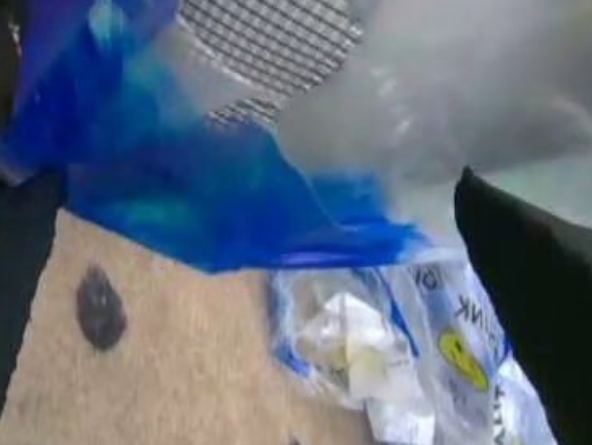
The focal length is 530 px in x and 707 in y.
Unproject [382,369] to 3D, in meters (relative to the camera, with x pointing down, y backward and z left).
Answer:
(0.163, -0.813, -0.123)

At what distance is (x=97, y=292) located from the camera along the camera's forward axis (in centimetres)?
49.9

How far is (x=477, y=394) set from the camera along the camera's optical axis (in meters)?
0.88

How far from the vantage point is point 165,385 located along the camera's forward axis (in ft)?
1.79

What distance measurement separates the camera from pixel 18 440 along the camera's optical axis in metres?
0.38

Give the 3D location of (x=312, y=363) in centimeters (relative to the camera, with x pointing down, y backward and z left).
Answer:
(15.2, -77.3, -2.1)

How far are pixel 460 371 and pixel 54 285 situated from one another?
0.68m

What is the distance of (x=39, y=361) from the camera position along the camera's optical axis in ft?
1.35

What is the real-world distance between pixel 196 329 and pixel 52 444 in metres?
0.24

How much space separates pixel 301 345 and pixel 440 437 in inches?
10.22

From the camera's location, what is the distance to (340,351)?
0.80m

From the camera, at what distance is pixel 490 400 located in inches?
34.21

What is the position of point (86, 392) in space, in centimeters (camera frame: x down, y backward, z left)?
(11.4, -44.8, 18.6)

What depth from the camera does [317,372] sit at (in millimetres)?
775

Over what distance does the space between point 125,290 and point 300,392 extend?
341mm

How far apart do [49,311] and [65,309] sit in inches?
0.77

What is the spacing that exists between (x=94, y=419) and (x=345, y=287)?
473 millimetres

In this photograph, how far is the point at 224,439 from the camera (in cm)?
60.5
